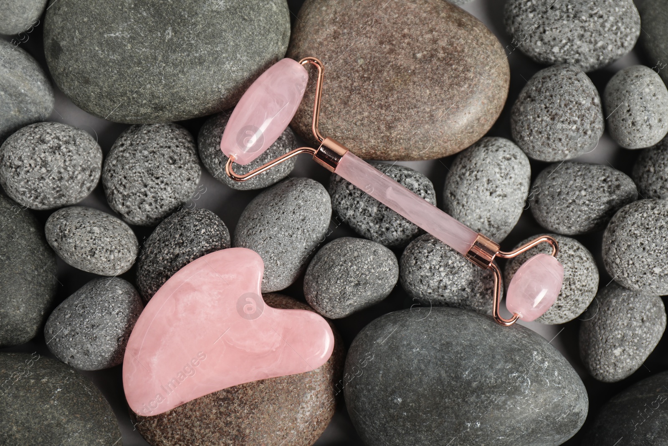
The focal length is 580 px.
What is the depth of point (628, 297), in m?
0.24
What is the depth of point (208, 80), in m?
0.22
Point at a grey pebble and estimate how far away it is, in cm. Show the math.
Location: (285, 228)
Edge pixels: (262, 291), (308, 179)
Size in the image = √((308 - 262)² + (291 - 179)²) = 121 px
Actual size ≈ 4.8 cm
Distance from the camera = focal length × actual size / size in the image = 580 × 4.8 / 121 = 23.0 cm
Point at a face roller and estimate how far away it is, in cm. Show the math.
Location: (407, 204)
Edge pixels: (242, 97), (554, 300)
Size in the image = √((554 - 242)² + (300 - 97)²) = 372 px
Actual size ≈ 13.9 cm
Distance from the camera = focal length × actual size / size in the image = 580 × 13.9 / 372 = 21.7 cm
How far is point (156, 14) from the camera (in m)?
0.21
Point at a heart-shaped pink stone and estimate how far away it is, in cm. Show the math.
Location: (217, 334)
Edge pixels: (123, 362), (317, 314)
Size in the image = √((317 - 123)² + (362 - 314)²) = 200 px
Actual size ≈ 7.4 cm
Distance from the camera = focal length × actual size / size in the image = 580 × 7.4 / 200 = 21.5 cm
